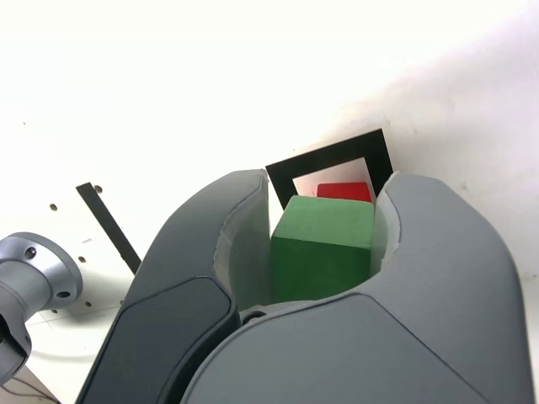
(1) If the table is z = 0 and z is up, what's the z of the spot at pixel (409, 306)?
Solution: ~8.3 in
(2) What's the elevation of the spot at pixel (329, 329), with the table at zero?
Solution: ~8.5 in
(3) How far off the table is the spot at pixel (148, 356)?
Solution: ~8.8 in
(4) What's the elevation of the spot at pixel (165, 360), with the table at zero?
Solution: ~8.8 in
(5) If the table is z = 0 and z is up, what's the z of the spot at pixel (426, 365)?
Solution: ~8.7 in
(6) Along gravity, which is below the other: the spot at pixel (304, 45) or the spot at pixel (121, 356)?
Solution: The spot at pixel (304, 45)
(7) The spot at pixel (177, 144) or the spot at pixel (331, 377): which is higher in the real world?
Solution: The spot at pixel (331, 377)
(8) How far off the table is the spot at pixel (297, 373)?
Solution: ~8.9 in
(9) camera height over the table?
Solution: ~10.2 in
